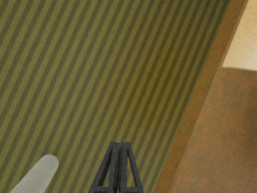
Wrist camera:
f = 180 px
Q: Let me know the depth of the spot at pixel (x=239, y=46).
a: 0.349 m
b: 0.165 m
A: b
Q: I want the depth gap: how far behind the spot at pixel (x=244, y=100) is the spot at pixel (x=95, y=137)?
a: 1.340 m
b: 0.709 m
A: b
Q: How far is the spot at pixel (x=38, y=115) from where the picture was taken?
a: 1.751 m
b: 0.832 m
c: 0.188 m
d: 0.395 m
A: b
Q: Which is nearest the camera out of the spot at pixel (x=220, y=120) and the spot at pixel (x=155, y=57)?
a: the spot at pixel (x=155, y=57)
b: the spot at pixel (x=220, y=120)
A: b
